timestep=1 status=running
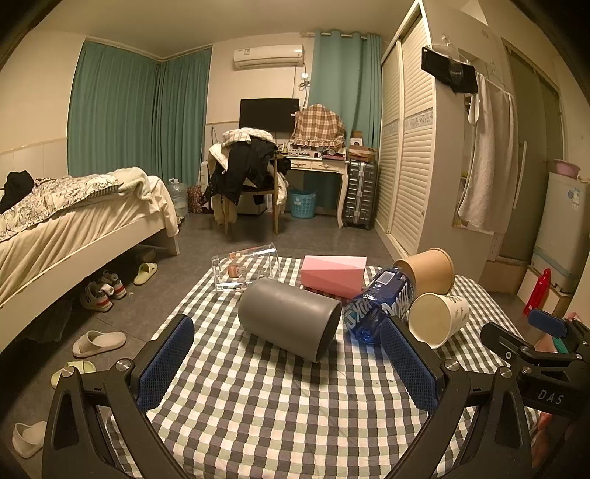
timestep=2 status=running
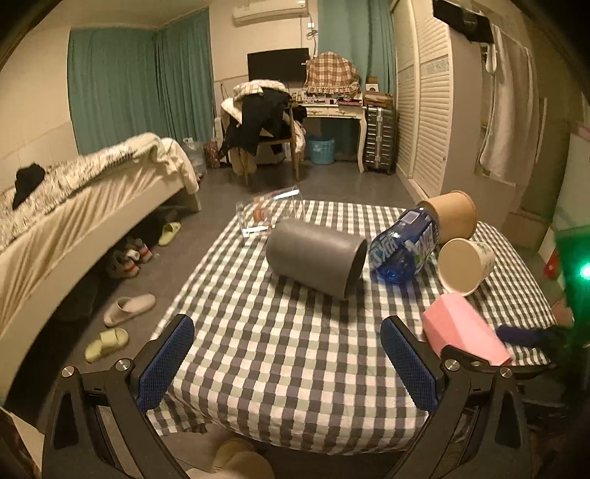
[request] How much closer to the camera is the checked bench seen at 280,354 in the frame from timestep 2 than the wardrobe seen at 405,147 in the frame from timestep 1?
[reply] 135.7 centimetres
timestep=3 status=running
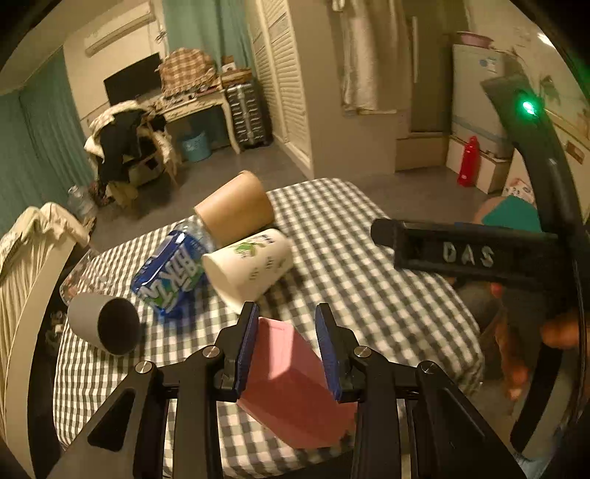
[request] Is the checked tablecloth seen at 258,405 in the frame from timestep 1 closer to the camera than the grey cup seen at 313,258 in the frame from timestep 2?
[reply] yes
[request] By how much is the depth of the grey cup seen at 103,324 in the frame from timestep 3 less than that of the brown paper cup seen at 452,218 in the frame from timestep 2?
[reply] 5.7 centimetres
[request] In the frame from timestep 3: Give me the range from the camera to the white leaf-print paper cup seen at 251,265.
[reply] 21.0 centimetres
